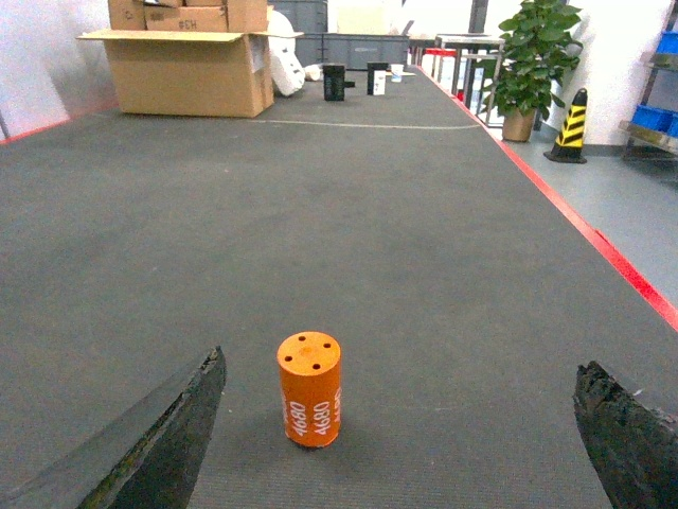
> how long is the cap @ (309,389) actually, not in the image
9.0 cm.
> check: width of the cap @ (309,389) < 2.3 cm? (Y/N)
N.
